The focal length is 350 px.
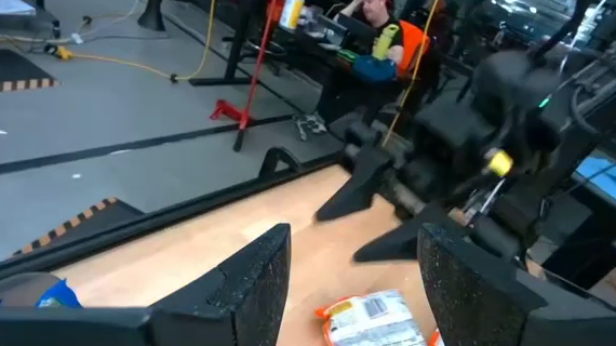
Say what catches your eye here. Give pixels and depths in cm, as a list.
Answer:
- person (372, 21): 240.3 cm
- orange-and-white packet (383, 325): 41.1 cm

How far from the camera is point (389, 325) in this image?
0.412 m

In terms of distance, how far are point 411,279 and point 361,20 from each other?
220.8cm

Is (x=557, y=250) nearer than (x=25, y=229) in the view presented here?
Yes

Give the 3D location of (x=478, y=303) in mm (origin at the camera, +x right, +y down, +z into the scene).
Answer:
(35, 27, 70)

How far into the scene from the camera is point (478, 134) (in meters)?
0.255

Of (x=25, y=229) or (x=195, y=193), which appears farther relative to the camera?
(x=195, y=193)

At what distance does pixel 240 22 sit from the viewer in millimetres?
2840

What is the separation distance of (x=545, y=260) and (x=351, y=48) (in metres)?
1.660

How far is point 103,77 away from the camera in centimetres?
245.2

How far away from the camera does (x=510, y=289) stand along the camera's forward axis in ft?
0.208

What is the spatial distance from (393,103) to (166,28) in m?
2.603

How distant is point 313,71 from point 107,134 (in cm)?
229.6

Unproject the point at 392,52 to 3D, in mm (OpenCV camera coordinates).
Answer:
(575, -814, 2344)

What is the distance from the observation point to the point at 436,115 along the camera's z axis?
0.276 meters

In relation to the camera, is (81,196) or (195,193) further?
(195,193)

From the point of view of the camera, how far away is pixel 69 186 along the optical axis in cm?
158.6

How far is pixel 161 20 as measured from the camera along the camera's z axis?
142.11 inches
